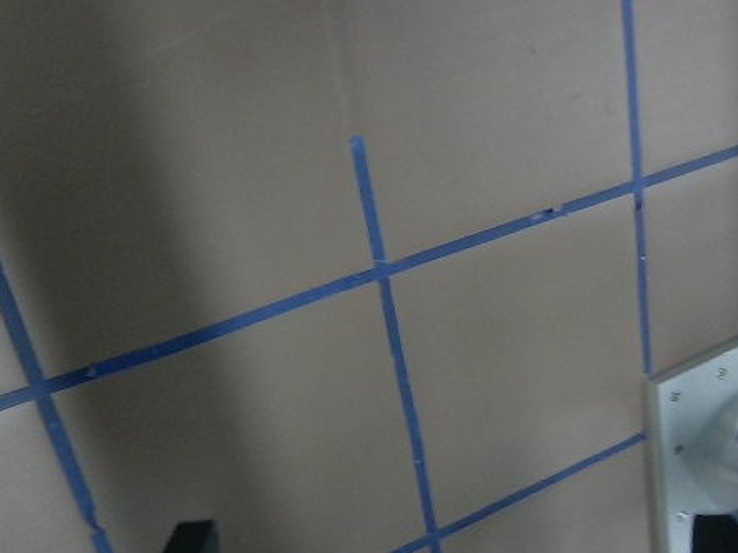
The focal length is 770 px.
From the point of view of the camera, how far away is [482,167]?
57.8cm

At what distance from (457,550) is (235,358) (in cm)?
28.8

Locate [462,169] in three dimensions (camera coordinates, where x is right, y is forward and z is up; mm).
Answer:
(69, 571, 80)

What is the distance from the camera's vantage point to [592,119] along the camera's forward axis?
0.609m

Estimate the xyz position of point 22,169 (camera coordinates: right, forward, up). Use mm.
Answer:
(-199, 448, 62)

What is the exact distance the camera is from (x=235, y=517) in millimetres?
576

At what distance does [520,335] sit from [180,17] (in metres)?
0.363

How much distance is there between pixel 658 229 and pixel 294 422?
359 mm

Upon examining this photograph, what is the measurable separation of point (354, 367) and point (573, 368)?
21.5 centimetres

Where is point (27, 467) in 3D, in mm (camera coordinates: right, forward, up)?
(-217, 500, -121)

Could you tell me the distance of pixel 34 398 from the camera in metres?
0.489

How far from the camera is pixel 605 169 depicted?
2.064 feet

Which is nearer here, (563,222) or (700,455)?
(563,222)

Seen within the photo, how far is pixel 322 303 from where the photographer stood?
55.5 cm

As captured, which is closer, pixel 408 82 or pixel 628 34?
pixel 408 82

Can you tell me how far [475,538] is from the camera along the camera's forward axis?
687 millimetres

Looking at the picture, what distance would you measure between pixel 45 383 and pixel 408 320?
0.255 metres

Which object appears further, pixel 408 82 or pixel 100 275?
pixel 408 82

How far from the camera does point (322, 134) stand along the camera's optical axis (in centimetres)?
51.8

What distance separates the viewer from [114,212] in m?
0.477

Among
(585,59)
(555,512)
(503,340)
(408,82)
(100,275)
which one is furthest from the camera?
(555,512)

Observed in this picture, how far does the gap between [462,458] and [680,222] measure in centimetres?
28.6

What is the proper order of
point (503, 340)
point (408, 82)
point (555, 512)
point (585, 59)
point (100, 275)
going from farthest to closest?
1. point (555, 512)
2. point (503, 340)
3. point (585, 59)
4. point (408, 82)
5. point (100, 275)
